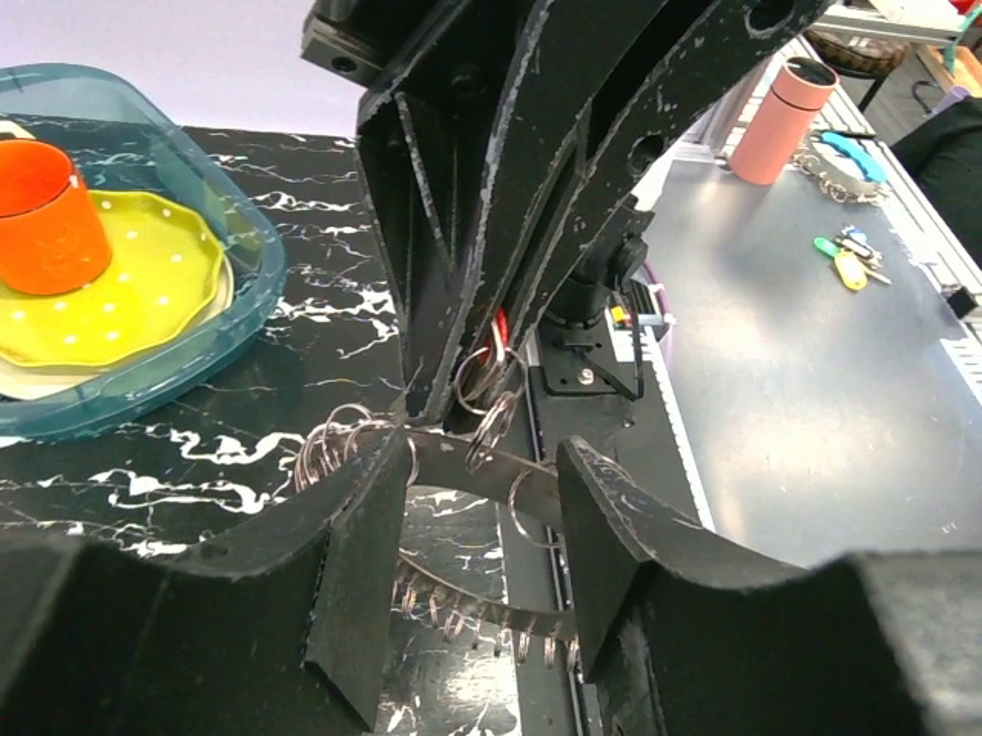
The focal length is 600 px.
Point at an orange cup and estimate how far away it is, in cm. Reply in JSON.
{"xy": [52, 236], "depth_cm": 43.3}
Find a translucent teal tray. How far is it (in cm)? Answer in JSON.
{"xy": [80, 108], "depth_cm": 57.0}
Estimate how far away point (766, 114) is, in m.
0.693
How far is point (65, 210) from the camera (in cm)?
42.9
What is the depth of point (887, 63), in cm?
136.9
